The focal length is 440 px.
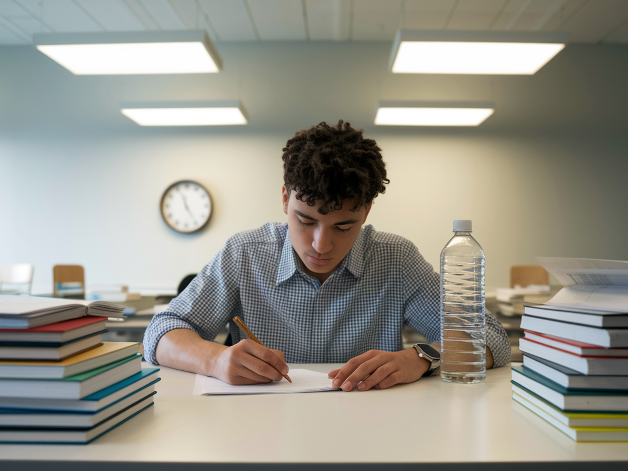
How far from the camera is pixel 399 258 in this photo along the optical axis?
4.57 feet

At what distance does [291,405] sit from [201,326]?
61 centimetres

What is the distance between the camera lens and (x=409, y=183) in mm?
4784

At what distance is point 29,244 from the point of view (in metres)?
4.96

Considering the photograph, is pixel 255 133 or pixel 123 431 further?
pixel 255 133

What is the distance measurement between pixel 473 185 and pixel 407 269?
12.3 feet

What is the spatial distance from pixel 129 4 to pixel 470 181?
380 cm

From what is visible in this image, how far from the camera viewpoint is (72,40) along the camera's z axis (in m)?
2.70

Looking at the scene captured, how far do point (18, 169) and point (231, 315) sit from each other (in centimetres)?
479

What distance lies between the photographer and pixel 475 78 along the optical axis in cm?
472

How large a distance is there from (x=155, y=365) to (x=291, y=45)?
4.41 m

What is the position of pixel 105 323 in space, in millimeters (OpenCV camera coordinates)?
(-359, 152, 773)

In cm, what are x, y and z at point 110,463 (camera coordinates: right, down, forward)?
(-25, 28, 56)

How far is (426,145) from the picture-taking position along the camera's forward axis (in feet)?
15.7

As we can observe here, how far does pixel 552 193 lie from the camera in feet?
15.5

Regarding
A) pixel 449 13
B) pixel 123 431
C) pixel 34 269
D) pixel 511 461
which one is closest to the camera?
pixel 511 461

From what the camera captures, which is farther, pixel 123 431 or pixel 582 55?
pixel 582 55

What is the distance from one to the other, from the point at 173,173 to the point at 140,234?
755 millimetres

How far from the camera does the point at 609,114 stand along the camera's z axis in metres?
4.72

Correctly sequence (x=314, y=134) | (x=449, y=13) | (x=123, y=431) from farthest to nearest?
(x=449, y=13), (x=314, y=134), (x=123, y=431)

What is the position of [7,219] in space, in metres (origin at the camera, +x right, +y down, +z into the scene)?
(-3.39, -0.18, 5.00)

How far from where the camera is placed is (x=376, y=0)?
398 centimetres
